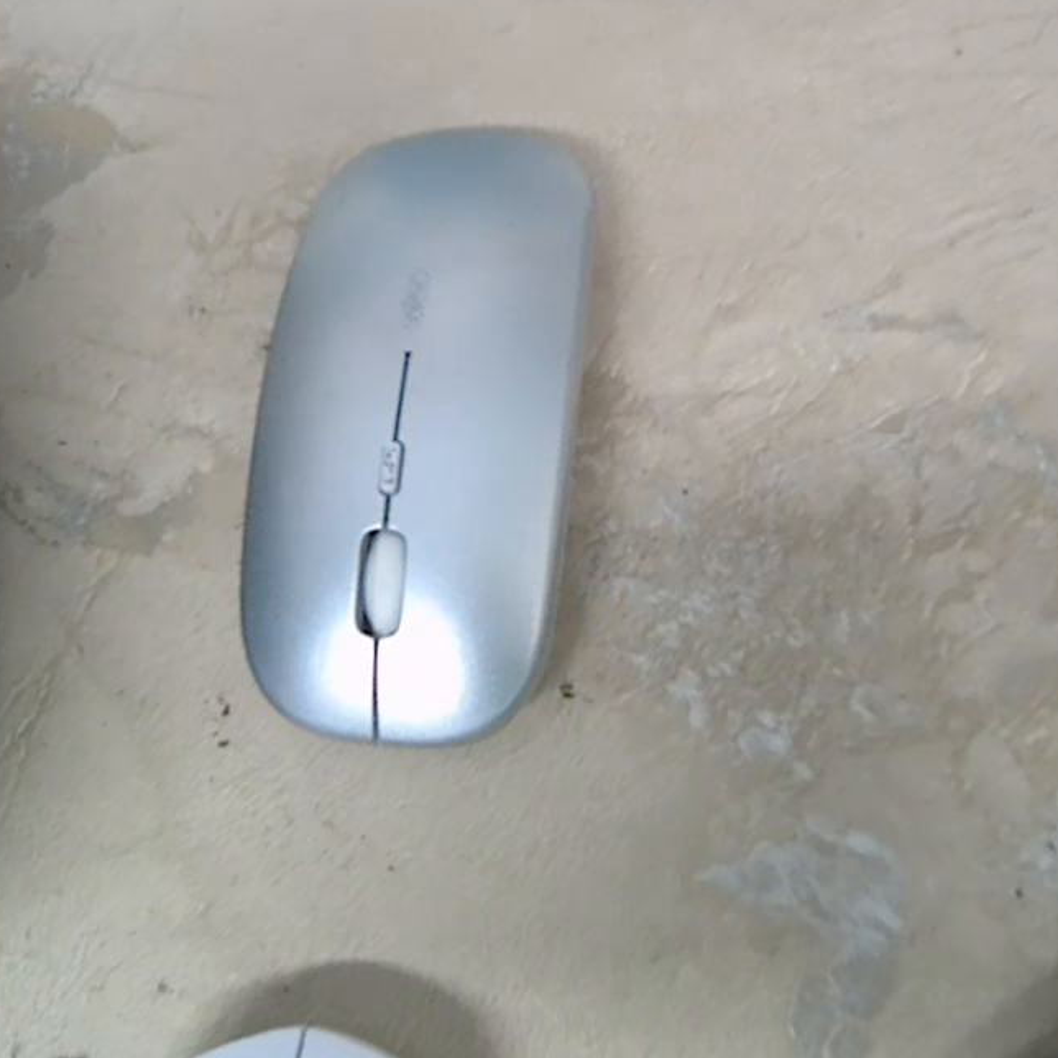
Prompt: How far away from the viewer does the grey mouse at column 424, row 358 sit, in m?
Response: It's 0.192 m away.

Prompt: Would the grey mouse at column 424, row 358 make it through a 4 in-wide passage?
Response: yes

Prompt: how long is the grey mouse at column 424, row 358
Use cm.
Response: Somewhere around 10.7 cm.

